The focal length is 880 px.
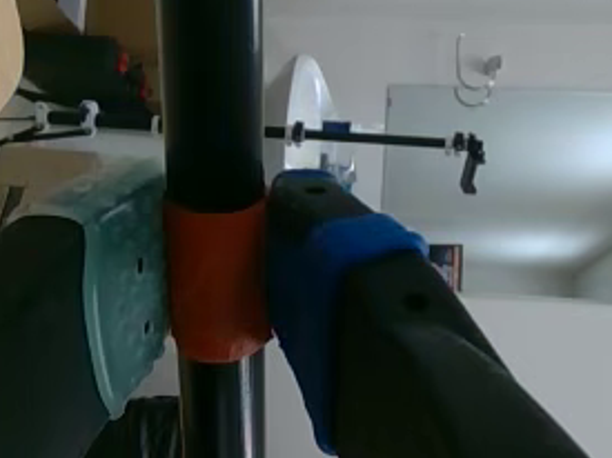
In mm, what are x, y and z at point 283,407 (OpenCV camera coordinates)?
(-60, 479, 2381)

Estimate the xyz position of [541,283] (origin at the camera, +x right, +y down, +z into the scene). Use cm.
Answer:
(65.1, 14.9, 242.7)

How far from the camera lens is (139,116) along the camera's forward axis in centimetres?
219.2

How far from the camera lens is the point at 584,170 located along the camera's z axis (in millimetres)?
2451

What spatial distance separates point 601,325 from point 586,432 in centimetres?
28.5

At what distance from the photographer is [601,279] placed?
2400 millimetres

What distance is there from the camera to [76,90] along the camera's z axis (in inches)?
86.06

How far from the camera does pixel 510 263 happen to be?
245.0 centimetres

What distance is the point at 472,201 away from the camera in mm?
2491

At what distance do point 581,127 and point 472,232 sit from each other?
430mm

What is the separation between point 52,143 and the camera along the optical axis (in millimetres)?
2111

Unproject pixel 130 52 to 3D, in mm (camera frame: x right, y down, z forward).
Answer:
(-458, -462, 2245)

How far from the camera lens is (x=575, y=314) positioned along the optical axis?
2388mm

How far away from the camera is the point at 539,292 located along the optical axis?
2.421 meters
